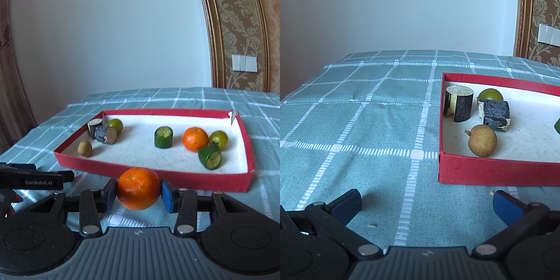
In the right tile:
Does the gap between the lens and the spot at pixel (349, 77) exceed 8 inches? Return a boolean.
true

Depth to the spot at pixel (403, 40), please. Report lengths in inches. A rough figure will do.
28 inches

I want to know how far the spot at pixel (296, 17) is from the camera. Report lengths in inches. A rough figure will do.
23 inches

